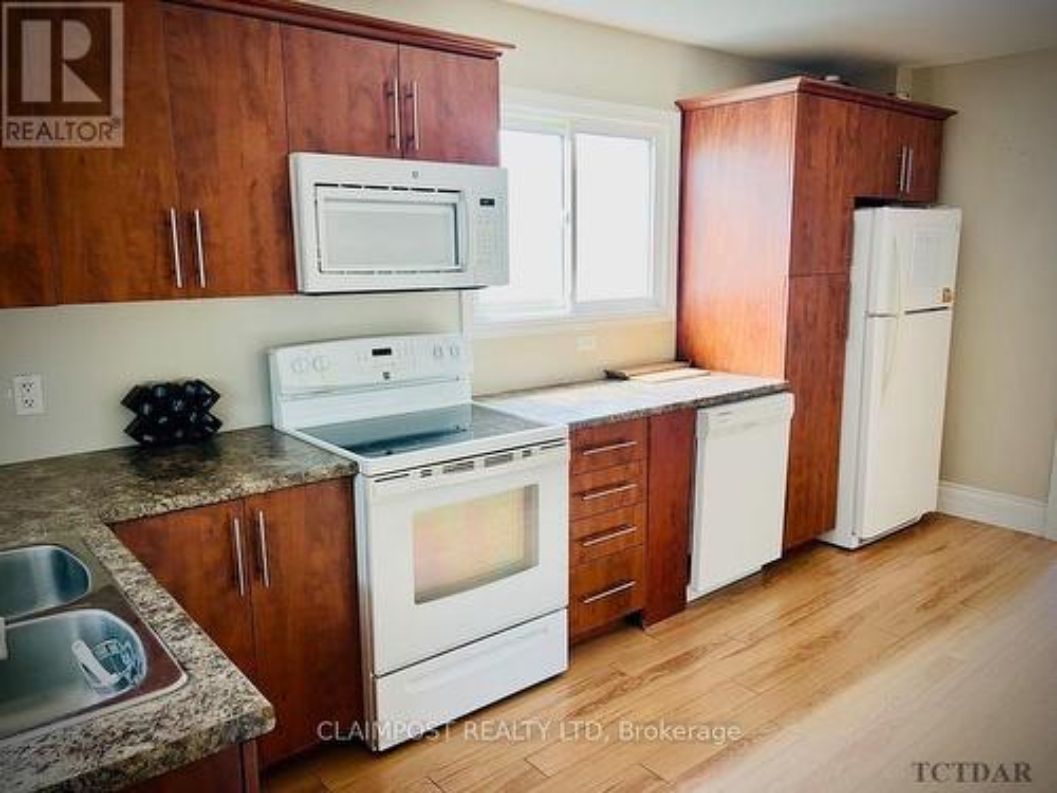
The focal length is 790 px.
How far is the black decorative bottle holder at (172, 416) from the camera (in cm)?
234.8
